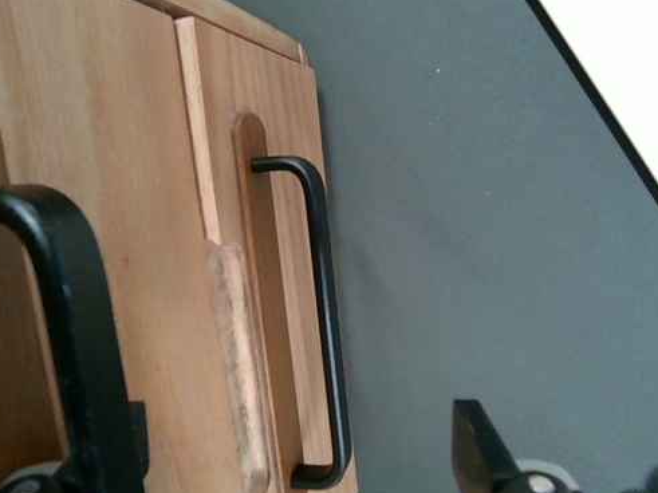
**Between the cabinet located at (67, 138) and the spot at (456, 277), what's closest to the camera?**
The cabinet located at (67, 138).

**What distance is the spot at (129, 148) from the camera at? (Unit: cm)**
17.8 cm.

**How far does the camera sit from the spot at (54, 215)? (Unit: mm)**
105 mm.

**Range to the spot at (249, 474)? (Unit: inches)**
9.6 in.

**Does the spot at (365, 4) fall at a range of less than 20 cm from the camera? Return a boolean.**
False

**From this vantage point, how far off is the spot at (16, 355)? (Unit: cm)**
12.4 cm.

